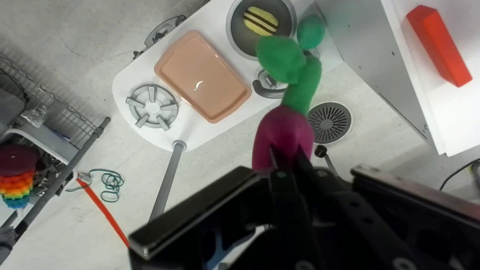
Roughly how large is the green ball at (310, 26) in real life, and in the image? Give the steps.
True size ≈ 7.2 cm
Endpoints: (310, 15), (310, 48)
Apparent size = 48 − 15 = 33 px
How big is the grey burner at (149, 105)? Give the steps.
True size ≈ 13.5 cm
Endpoints: (126, 103), (177, 109)
Apparent size = √((177 − 126)² + (109 − 103)²) = 51 px
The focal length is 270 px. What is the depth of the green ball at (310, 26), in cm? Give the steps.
Distance = focal length × true size ÷ apparent size = 270 × 7.2 ÷ 33 = 58.9 cm
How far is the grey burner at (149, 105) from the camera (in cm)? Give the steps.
Distance = focal length × true size ÷ apparent size = 270 × 13.5 ÷ 51 = 71.5 cm
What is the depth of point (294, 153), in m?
0.155
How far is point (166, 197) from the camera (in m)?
0.655
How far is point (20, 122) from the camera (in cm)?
110.6
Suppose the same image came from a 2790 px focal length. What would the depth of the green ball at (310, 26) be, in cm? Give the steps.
Distance = focal length × true size ÷ apparent size = 2790 × 7.2 ÷ 33 = 608.7 cm
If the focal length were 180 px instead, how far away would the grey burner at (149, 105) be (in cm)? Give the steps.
Distance = focal length × true size ÷ apparent size = 180 × 13.5 ÷ 51 = 47.6 cm
